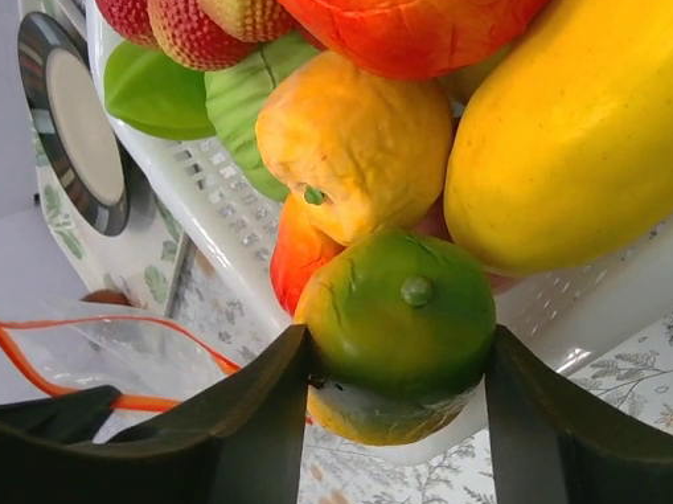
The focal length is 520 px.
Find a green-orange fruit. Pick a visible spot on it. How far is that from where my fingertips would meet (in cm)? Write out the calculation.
Where the fingertips would meet: pixel (401, 340), depth ≈ 14.9 cm
Green-orange fruit: pixel (398, 312), depth ≈ 12.5 cm
Ahead = object depth − fingertip depth = 12.5 − 14.9 = -2.4 cm
Right of the fingertips ≈ 0.0 cm
Down from the fingertips ≈ -1.0 cm
Distance = √(ahead² + right² + down²) = √((-2.4)² + 0.0² + (-1.0)²) = 2.6 cm
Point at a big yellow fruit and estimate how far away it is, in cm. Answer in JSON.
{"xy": [672, 56], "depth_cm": 8.9}
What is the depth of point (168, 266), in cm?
57.4
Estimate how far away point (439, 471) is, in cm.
39.9
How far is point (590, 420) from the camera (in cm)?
8.1
